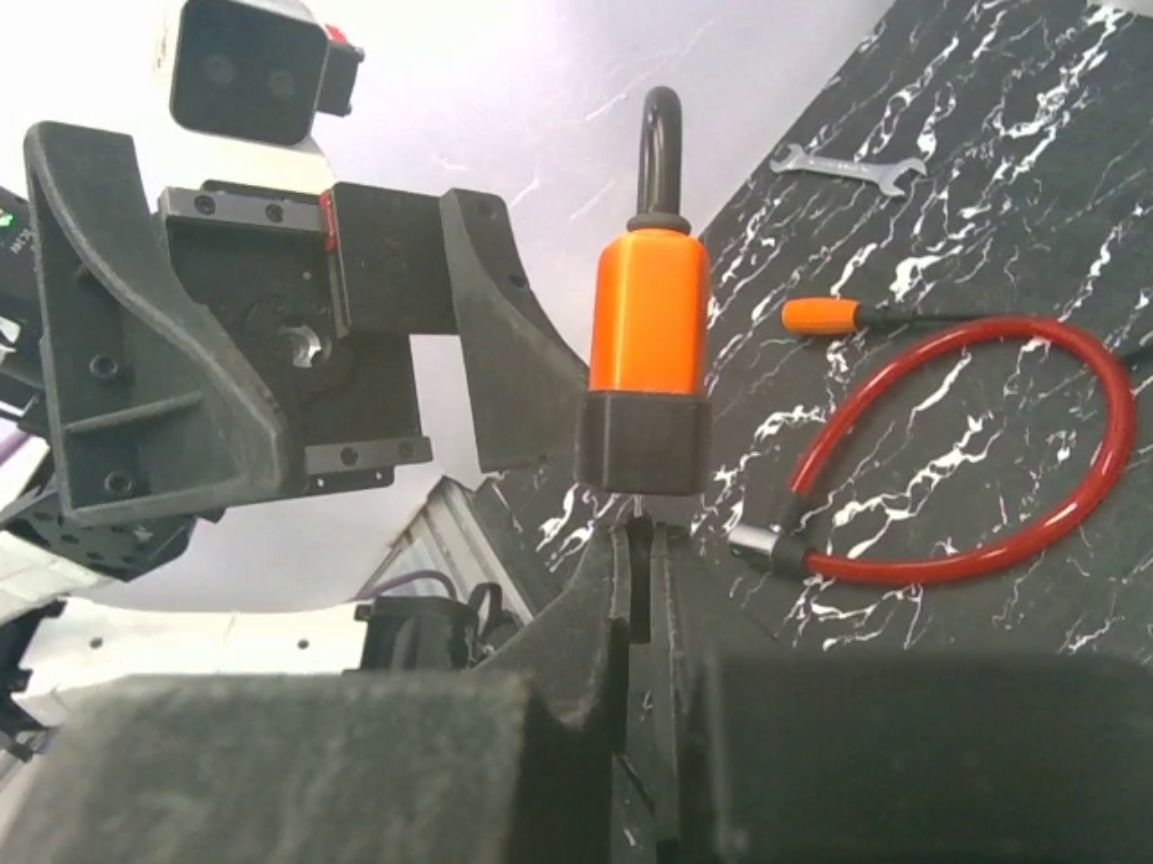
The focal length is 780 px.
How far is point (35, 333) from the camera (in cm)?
25.3
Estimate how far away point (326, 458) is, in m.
0.241
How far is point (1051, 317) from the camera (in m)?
0.476
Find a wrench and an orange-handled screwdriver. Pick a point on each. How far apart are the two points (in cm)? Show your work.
Wrench: at (865, 171), depth ≈ 65.8 cm
Orange-handled screwdriver: at (817, 315), depth ≈ 57.6 cm
Difference in the image plane ≈ 14.7 cm
Depth difference = 65.8 - 57.6 = 8.2 cm
Straight-line distance = sqrt(difference in the image plane^2 + depth difference^2) = sqrt(14.7^2 + 8.2^2) = 16.8 cm
